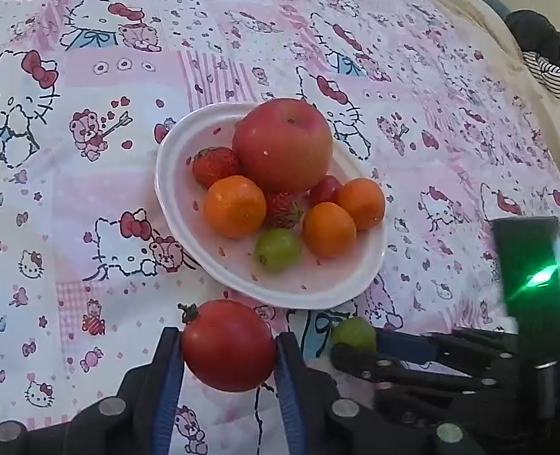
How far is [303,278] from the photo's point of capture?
26.7 cm

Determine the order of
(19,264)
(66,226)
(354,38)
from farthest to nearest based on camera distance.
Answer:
(354,38), (66,226), (19,264)

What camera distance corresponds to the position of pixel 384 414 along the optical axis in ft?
0.46

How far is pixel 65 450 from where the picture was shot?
0.05 metres

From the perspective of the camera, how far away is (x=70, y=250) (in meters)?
0.19

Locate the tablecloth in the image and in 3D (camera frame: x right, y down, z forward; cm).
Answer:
(24, 171), at (-17.5, -4.3, 19.7)

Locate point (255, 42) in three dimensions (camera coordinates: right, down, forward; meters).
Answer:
(-0.022, -0.228, 0.394)

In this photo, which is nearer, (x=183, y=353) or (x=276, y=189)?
(x=183, y=353)

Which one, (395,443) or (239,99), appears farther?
(239,99)

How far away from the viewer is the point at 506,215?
1.398 feet

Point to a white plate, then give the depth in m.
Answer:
(179, 227), 0.222 m

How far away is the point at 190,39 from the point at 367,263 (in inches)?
11.73

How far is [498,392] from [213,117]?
0.941 ft

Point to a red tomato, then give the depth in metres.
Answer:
(228, 353), 0.104 metres

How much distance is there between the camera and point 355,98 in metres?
0.41

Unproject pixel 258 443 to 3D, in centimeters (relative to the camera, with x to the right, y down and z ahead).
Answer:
(-0.9, 12.8, 18.3)

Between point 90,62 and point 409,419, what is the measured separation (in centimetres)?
36.0

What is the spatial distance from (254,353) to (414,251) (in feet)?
0.84

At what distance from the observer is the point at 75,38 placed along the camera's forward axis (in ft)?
0.91

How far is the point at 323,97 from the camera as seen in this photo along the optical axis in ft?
1.28

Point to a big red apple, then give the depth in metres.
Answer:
[282, 144], 0.255 metres
